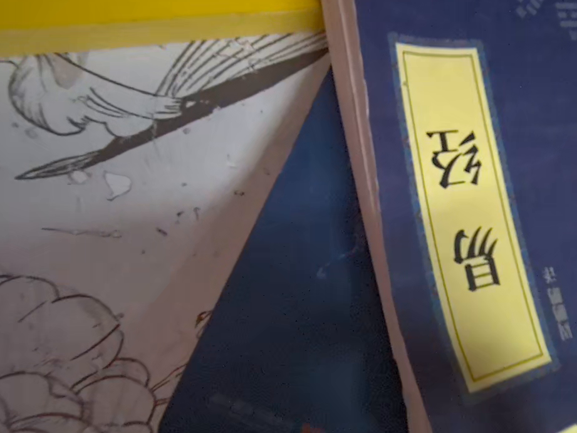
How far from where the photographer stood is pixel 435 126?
0.115 metres

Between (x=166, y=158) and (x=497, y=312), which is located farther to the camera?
(x=166, y=158)

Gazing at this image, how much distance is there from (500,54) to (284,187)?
0.256ft

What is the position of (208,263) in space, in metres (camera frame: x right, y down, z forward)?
(-0.022, 0.013, 0.135)

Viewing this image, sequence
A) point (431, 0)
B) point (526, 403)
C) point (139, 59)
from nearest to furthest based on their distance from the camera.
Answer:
point (526, 403) < point (431, 0) < point (139, 59)

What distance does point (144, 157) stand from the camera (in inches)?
5.45

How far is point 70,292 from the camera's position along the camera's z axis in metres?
0.133

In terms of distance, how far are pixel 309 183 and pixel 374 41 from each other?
41mm

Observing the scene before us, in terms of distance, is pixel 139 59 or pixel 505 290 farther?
pixel 139 59

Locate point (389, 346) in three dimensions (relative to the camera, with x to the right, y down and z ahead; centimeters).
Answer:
(2.8, 3.4, 11.4)

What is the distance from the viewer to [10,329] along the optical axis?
0.430ft

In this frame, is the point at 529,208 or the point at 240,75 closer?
the point at 529,208

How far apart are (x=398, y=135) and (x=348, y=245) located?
3.2 cm

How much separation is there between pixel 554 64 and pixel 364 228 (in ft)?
0.272

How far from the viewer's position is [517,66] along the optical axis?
0.123 meters

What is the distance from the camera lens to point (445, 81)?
11.8cm

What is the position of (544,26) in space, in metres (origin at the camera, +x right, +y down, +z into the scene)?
(0.086, -0.061, 0.127)

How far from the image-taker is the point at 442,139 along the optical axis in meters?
0.115

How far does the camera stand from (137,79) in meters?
0.142

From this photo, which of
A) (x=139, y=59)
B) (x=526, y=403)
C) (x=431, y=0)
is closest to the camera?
(x=526, y=403)

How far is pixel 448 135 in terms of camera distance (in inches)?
4.55

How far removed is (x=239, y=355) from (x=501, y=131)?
0.096m

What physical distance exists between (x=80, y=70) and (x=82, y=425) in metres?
0.093
